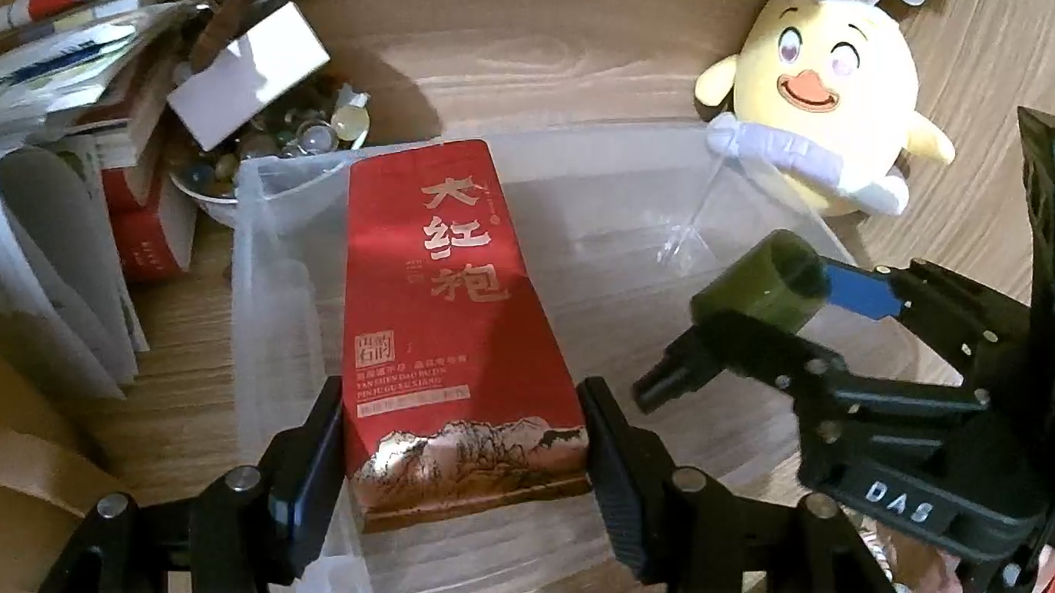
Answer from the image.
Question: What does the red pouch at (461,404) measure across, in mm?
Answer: Around 52 millimetres

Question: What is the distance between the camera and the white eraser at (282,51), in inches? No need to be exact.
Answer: Around 7 inches

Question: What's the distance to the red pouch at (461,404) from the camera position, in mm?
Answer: Around 102 millimetres

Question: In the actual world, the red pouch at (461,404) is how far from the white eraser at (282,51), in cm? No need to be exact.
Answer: Around 17 centimetres

